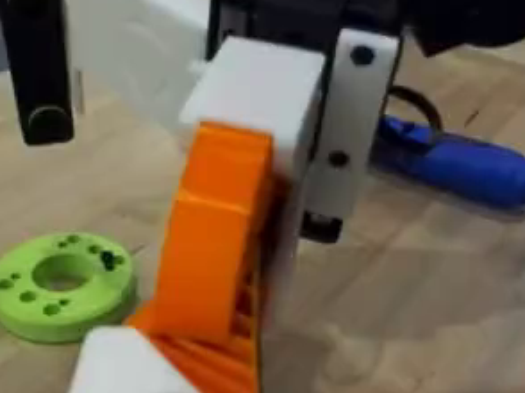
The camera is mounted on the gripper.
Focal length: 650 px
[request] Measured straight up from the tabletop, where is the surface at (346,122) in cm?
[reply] about 18.7 cm
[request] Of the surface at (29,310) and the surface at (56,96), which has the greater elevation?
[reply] the surface at (56,96)
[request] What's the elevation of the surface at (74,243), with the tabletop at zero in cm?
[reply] about 1.9 cm
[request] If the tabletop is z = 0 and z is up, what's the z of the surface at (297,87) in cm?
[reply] about 20.9 cm
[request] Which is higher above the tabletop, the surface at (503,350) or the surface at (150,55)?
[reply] the surface at (150,55)
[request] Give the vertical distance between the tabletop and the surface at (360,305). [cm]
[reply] about 0.0 cm
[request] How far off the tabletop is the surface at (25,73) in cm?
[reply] about 15.5 cm
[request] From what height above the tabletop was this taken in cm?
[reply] about 28.5 cm
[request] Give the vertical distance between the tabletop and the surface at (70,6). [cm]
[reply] about 19.0 cm
